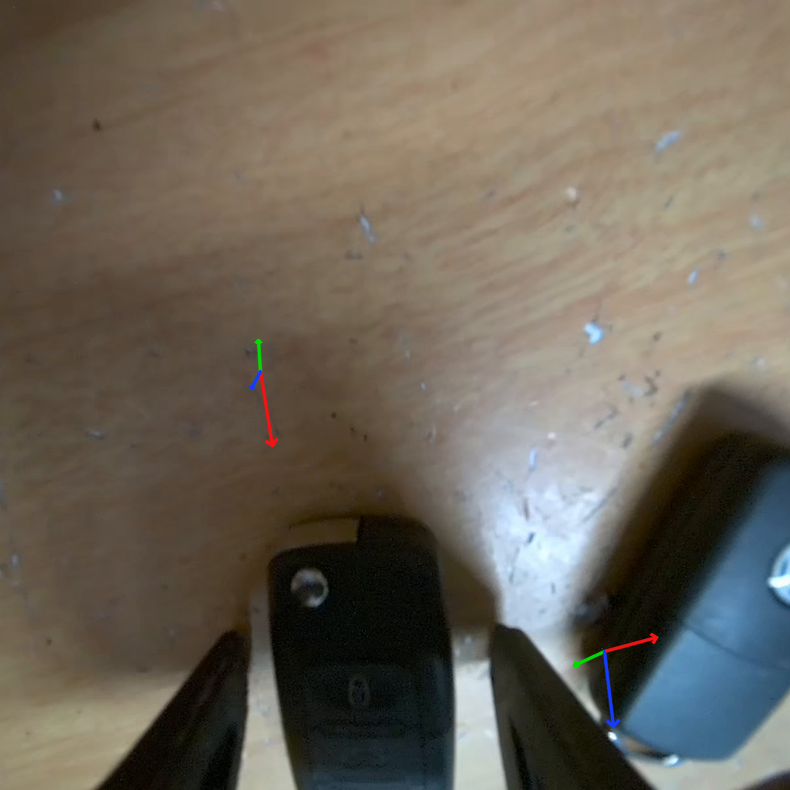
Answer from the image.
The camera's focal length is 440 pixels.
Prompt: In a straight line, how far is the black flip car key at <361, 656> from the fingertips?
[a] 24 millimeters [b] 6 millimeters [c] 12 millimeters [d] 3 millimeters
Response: a

